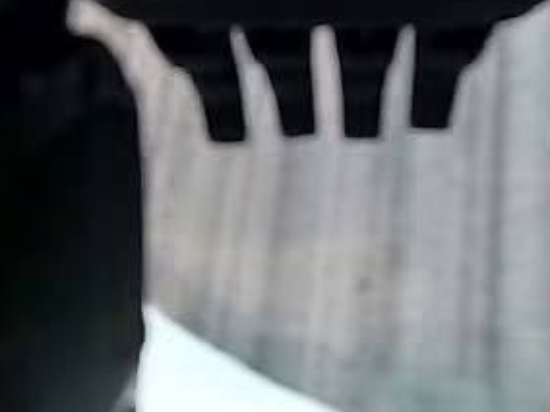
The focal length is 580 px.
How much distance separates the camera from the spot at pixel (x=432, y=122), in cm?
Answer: approx. 14.1 centimeters
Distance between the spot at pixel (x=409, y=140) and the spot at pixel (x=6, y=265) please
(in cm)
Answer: approx. 44.8 centimeters
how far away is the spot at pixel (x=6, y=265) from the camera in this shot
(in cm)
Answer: approx. 7.3 centimeters
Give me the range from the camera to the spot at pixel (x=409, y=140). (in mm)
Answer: approx. 492 millimeters
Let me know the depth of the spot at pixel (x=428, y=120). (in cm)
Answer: approx. 14.0 centimeters
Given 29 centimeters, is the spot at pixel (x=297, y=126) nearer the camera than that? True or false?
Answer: true
